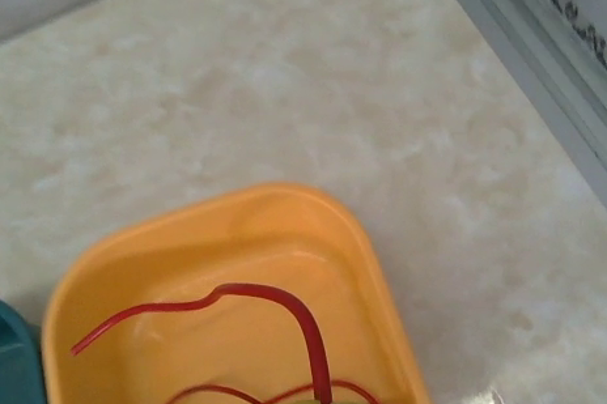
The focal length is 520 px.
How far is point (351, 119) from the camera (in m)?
0.339
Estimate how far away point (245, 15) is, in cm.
37.3
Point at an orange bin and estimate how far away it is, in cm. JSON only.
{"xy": [283, 235], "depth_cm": 29.6}
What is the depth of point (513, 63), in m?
0.364
